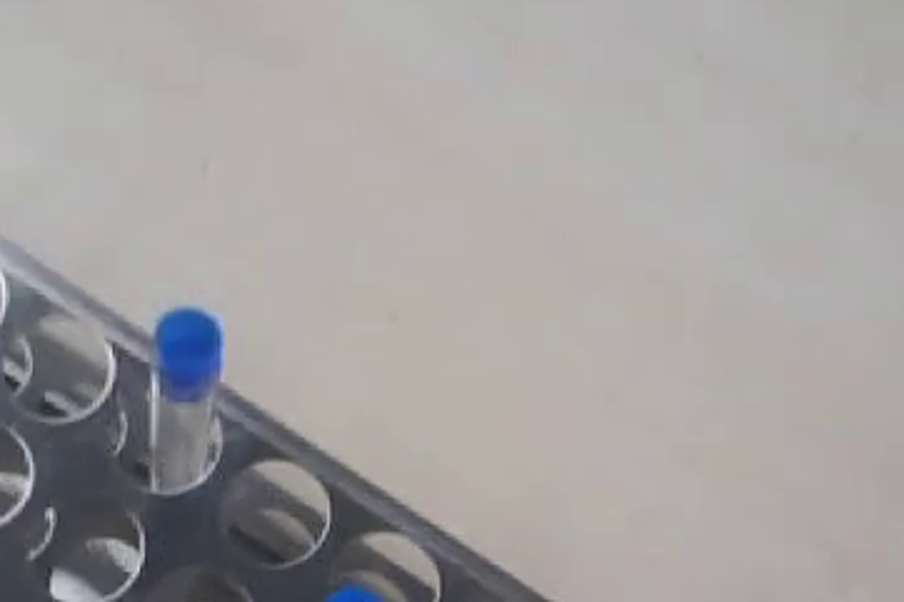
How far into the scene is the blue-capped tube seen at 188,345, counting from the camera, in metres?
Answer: 0.214 m
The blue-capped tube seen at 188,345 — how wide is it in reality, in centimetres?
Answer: 1.2 cm
